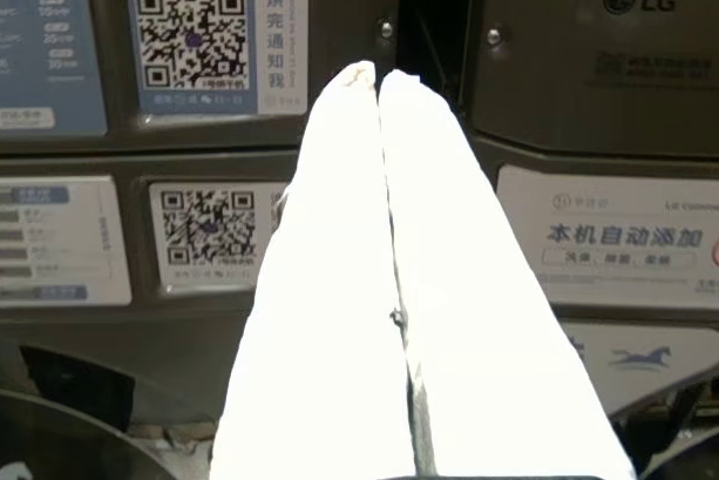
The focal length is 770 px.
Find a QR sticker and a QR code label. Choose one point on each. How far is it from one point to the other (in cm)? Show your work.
QR sticker: at (194, 19), depth ≈ 43.8 cm
QR code label: at (215, 216), depth ≈ 50.9 cm
Gap across the image ≈ 11.8 cm
Depth gap = 50.9 - 43.8 = 7.1 cm
Distance = √(gap across the image² + depth gap²) = √(11.8² + 7.1²) = 13.8 cm
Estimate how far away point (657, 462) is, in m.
0.62
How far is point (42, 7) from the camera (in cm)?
42.2
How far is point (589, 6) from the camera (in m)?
0.42
